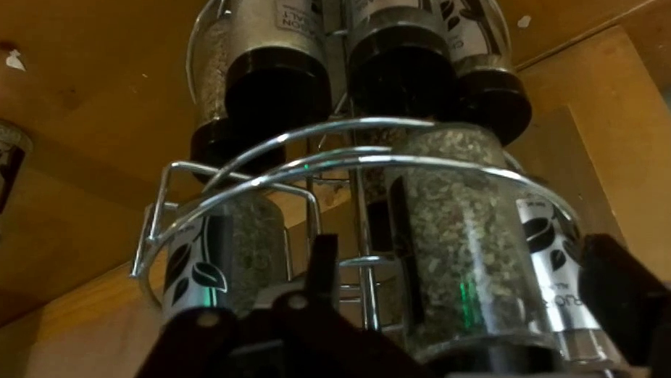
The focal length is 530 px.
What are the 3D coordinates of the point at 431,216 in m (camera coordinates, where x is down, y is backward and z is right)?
(0.009, -0.167, 0.031)

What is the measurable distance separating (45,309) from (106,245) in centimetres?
15.3

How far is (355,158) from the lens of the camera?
0.554 ft

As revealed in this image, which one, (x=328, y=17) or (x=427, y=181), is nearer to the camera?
(x=427, y=181)

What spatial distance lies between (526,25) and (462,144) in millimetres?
192

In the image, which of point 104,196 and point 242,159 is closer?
point 242,159

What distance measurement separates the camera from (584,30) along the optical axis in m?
0.333

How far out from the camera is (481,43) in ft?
0.818

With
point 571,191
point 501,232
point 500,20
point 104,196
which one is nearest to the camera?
point 501,232

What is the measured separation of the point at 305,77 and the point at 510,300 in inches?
4.84

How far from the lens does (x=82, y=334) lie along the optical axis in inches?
21.27

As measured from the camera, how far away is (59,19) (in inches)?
12.41

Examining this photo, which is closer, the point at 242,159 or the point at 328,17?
the point at 242,159

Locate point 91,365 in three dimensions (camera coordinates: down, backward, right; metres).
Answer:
(0.164, -0.508, -0.226)

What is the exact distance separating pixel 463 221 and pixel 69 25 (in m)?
0.271

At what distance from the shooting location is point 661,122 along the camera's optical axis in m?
0.287

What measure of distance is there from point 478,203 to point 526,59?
22.5cm

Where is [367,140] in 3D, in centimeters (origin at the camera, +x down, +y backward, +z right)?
(-1.8, -19.7, 1.2)

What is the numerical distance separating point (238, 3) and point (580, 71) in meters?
0.217

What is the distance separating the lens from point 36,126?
1.270 feet

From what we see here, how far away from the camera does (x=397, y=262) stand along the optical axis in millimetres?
176

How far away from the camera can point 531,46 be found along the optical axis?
0.344 metres

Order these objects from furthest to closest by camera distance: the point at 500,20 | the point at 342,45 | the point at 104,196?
the point at 104,196 → the point at 500,20 → the point at 342,45
